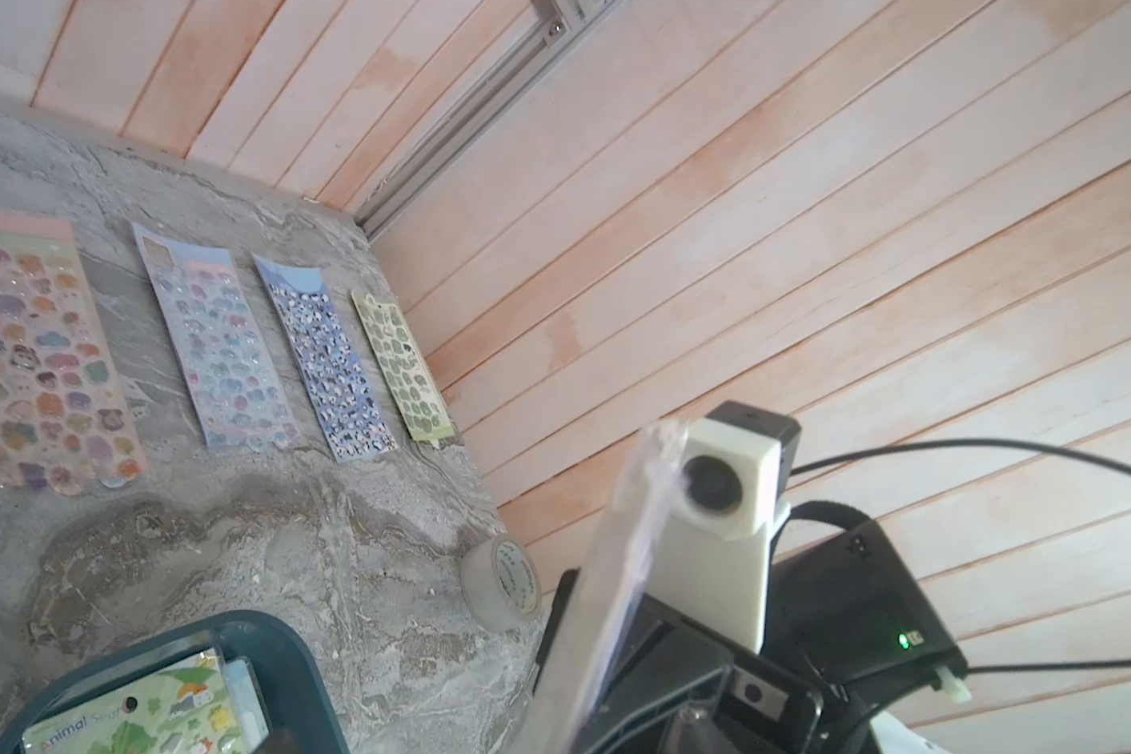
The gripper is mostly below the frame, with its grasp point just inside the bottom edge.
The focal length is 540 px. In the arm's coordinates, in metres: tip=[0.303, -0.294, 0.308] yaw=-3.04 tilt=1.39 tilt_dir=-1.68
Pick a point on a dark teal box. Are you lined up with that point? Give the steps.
Dark teal box: pixel (317, 700)
Going straight down, the gripper lands: below the image
Offset right in the image ~ 0.106 m
Offset up in the image ~ 0.107 m
Image right, in the arm's axes = (cos(yaw), sin(yaw)) = (cos(-3.04), sin(-3.04)) = (-0.995, -0.101)
Image up, in the arm's axes = (-sin(yaw), cos(yaw)) = (0.101, -0.995)
Move = offset right * image right + offset up * image up = 0.106 * (-0.995, -0.101) + 0.107 * (0.101, -0.995) = (-0.095, -0.117) m
Target = tip + move = (0.303, -0.294) + (-0.095, -0.117) = (0.208, -0.411) m
Length of the move = sqrt((-0.095)**2 + (-0.117)**2) = 0.151 m
Lined up (within 0.02 m)? 0.151 >= 0.02, so no
